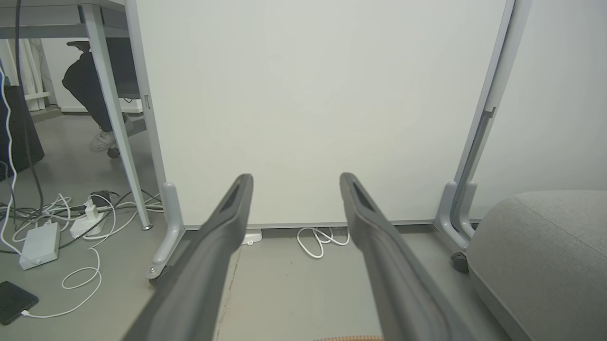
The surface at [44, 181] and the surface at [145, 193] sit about 69 cm from each other.
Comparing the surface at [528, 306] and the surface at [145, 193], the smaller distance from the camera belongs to the surface at [528, 306].
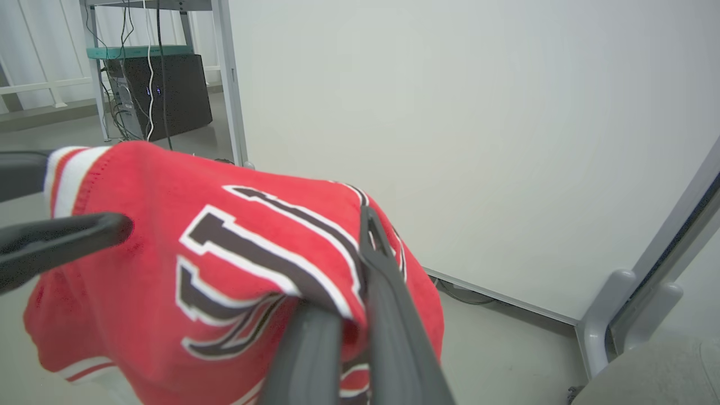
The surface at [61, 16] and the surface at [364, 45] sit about 253 cm from each other.
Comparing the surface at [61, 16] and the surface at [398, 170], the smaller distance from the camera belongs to the surface at [398, 170].
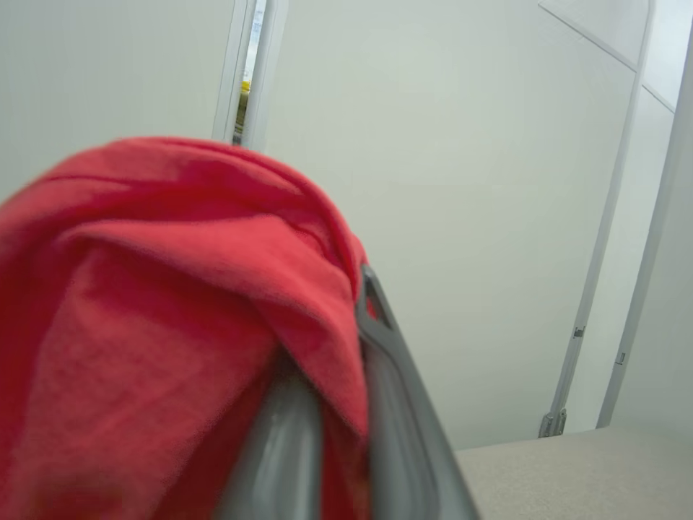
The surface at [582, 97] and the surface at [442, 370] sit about 76 cm from each other.
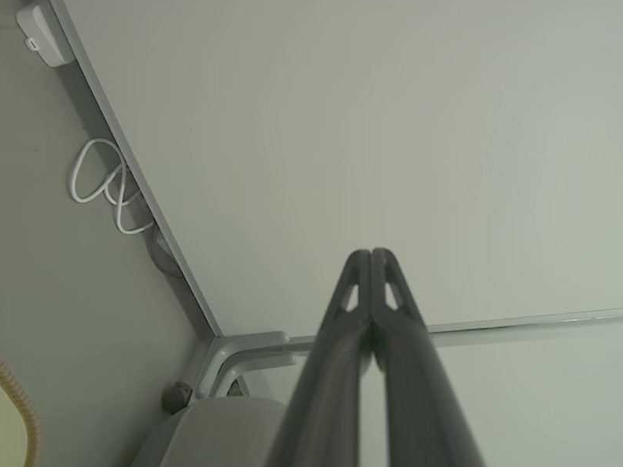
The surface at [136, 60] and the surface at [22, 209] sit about 29 cm from each other.
